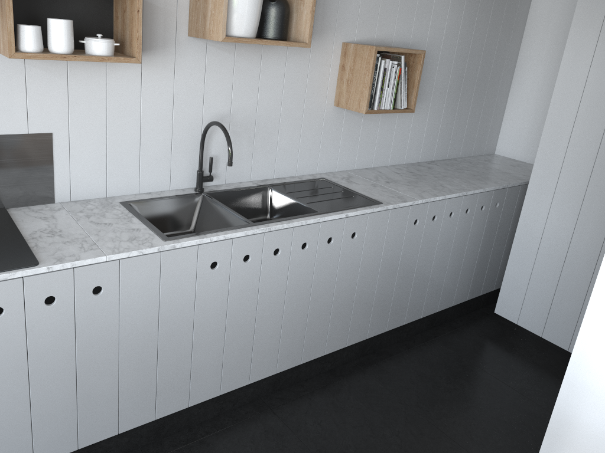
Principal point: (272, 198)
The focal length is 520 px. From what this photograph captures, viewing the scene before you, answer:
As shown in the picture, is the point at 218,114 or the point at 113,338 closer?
the point at 113,338

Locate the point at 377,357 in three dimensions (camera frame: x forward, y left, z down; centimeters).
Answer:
(287, -58, 88)

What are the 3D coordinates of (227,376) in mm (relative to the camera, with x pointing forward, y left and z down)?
(2283, 193, 780)

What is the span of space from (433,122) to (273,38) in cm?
162

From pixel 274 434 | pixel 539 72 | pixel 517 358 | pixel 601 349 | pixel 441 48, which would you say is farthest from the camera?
pixel 539 72

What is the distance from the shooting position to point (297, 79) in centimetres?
271

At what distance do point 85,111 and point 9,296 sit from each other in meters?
0.84

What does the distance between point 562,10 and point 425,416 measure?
9.36 feet

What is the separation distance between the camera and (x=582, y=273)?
281cm

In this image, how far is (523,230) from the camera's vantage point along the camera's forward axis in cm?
305

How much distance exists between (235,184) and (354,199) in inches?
23.9

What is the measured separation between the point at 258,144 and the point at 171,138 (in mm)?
493

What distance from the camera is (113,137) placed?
223 centimetres

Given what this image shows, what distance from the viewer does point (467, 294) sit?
10.9ft

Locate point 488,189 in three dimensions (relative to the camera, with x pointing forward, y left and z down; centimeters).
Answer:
(308, -127, -5)

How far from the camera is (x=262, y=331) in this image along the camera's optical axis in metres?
2.32

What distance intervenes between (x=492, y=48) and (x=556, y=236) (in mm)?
1448

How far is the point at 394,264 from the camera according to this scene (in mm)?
2758

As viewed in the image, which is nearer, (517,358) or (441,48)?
(517,358)

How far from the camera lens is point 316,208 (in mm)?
2430

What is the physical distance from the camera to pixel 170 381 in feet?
6.88

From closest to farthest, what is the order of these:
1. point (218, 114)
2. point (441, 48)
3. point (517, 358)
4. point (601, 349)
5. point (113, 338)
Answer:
point (601, 349)
point (113, 338)
point (218, 114)
point (517, 358)
point (441, 48)

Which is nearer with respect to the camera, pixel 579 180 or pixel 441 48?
pixel 579 180
